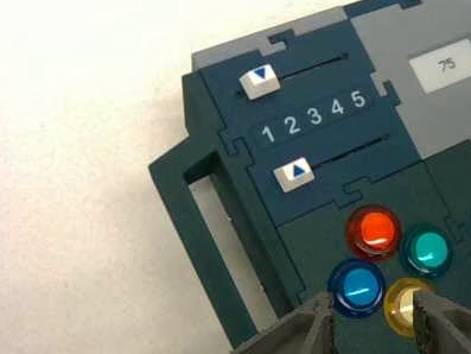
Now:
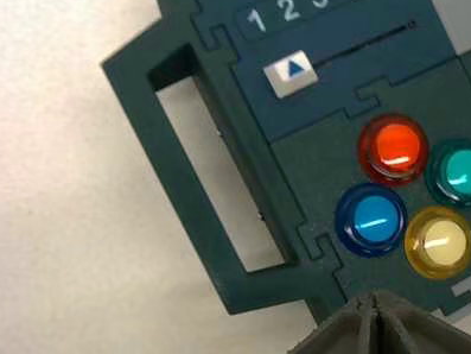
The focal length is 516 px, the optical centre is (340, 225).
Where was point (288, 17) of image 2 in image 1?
[292, 131]
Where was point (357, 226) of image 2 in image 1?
[346, 293]
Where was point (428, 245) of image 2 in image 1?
[403, 309]
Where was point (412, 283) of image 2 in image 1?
[391, 340]
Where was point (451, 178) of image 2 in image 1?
[420, 255]
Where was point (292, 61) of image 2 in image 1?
[296, 164]
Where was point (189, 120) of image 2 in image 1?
[209, 208]
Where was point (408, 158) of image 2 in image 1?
[385, 239]
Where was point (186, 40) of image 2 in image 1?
[214, 149]
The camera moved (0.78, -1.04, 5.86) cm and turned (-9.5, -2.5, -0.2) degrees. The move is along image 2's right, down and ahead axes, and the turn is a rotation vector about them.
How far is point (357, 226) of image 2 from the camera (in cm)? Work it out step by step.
Same point in image 1: (346, 293)
Lens distortion: small
With the camera's turn undone = (346, 293) rotated by (9.5, 2.5, 0.2) degrees = (368, 207)
Shift in y = 207 - 226 = -19 px
Pixels from centre = 207 - 225 = -18 px
Depth = (focal length * move down - pixels from centre * move ahead) / shift = (516 * (-1.04) - (-18) * 5.86) / (-19) = (-536.64 - (-105.48)) / (-19) = -431.16 / (-19) = 22.7 cm
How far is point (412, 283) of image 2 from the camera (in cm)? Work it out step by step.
Same point in image 1: (391, 340)
Lens distortion: small
With the camera's turn undone = (391, 340) rotated by (9.5, 2.5, 0.2) degrees = (412, 253)
Shift in y = 253 - 283 = -30 px
Pixels from centre = 253 - 225 = 28 px
Depth = (focal length * move down - pixels from centre * move ahead) / shift = (516 * (-1.04) - 28 * 5.86) / (-30) = (-536.64 - 164.08) / (-30) = -700.72 / (-30) = 23.4 cm
